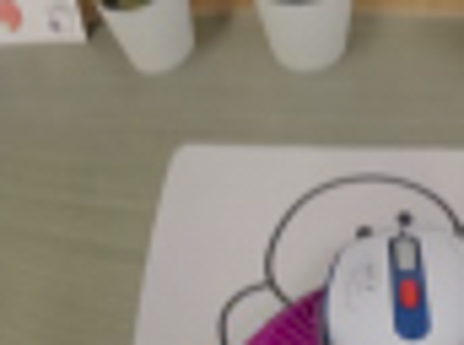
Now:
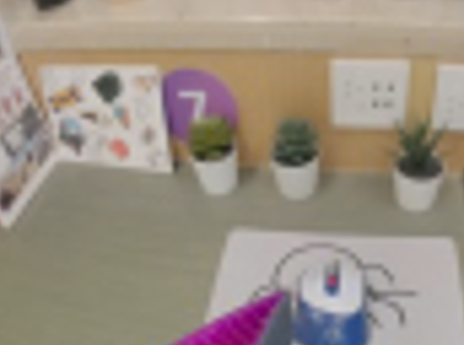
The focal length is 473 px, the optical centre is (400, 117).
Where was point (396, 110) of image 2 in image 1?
out of view
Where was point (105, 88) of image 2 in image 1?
out of view
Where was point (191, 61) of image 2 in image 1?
out of view
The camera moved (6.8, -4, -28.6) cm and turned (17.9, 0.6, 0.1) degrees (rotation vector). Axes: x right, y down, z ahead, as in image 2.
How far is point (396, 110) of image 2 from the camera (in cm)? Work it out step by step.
Match in image 1: out of view, so can't triangulate
Estimated depth ≈ 55.9 cm
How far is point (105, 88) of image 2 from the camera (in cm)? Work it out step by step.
Match in image 1: out of view, so can't triangulate
Estimated depth ≈ 53.2 cm
